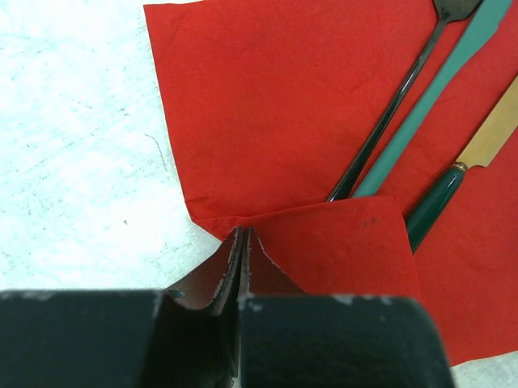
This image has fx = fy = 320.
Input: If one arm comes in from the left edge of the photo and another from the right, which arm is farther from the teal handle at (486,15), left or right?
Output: left
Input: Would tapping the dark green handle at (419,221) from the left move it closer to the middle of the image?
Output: no
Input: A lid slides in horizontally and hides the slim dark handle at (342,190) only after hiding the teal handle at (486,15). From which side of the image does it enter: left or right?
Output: right
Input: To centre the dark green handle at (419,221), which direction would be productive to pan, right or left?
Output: right
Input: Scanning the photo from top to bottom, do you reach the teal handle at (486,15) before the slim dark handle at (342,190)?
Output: yes
